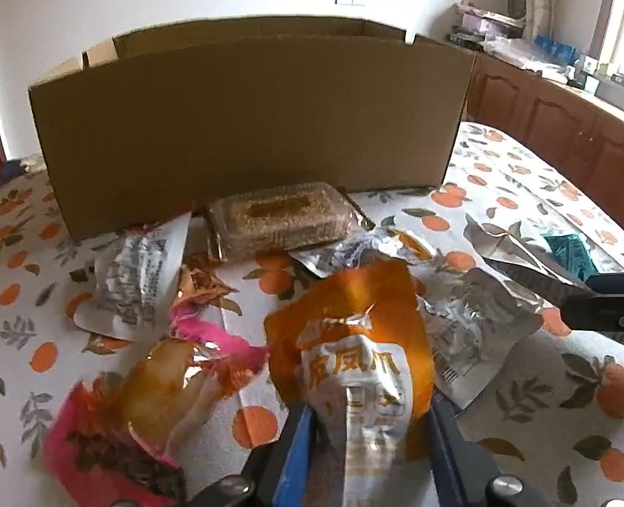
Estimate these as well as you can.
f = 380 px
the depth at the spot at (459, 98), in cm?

25.9cm

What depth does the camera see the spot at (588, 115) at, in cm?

112.1cm

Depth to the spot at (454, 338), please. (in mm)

171mm

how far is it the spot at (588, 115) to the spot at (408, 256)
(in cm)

145.0cm

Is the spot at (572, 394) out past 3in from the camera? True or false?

true

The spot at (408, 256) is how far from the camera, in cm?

21.8cm

